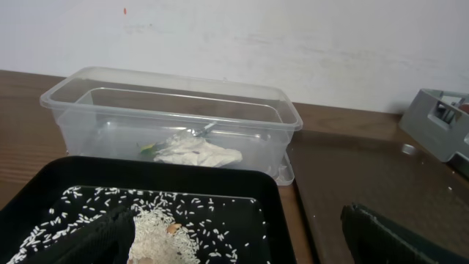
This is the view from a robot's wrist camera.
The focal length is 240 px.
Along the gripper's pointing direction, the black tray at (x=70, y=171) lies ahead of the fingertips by 16.5cm.
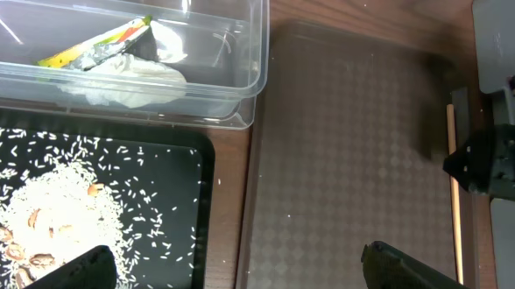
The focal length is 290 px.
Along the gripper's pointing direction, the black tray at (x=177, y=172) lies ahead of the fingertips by 20.4cm.
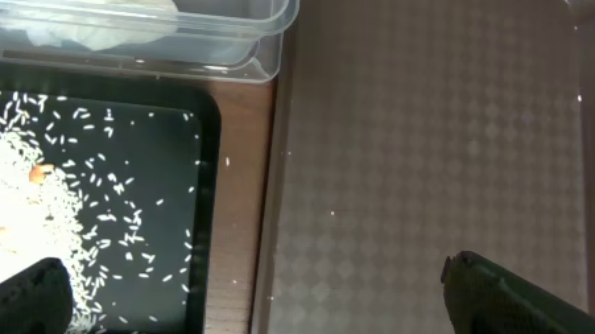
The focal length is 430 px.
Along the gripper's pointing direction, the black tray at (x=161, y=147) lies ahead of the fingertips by 20.4cm.
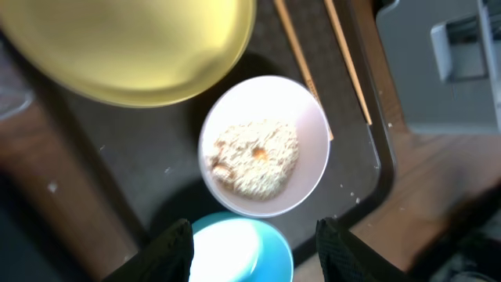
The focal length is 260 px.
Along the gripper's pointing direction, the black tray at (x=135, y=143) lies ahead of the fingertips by 12.5cm.
